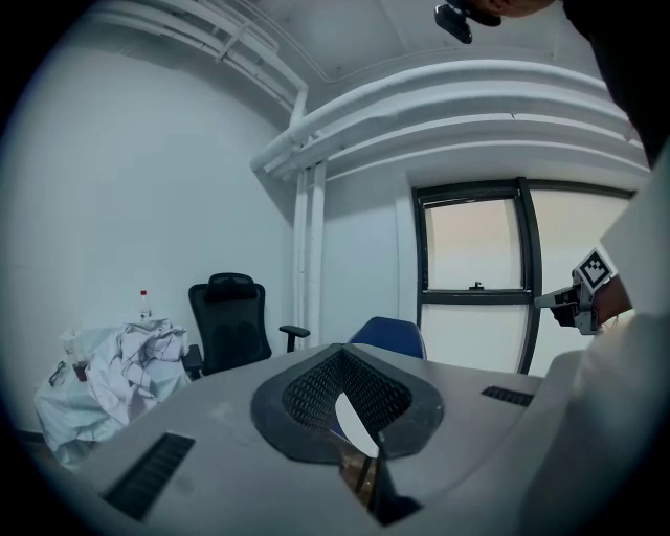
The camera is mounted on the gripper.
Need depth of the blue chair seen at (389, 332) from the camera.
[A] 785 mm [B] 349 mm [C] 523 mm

[A]

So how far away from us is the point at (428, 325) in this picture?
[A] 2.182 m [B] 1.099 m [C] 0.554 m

[B]

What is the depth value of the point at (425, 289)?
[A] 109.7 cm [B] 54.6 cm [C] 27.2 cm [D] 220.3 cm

[A]

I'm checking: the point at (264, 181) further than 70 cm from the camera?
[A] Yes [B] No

[A]

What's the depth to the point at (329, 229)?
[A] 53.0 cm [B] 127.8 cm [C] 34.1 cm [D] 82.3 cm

[B]

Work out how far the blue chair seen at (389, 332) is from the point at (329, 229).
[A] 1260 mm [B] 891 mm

[B]

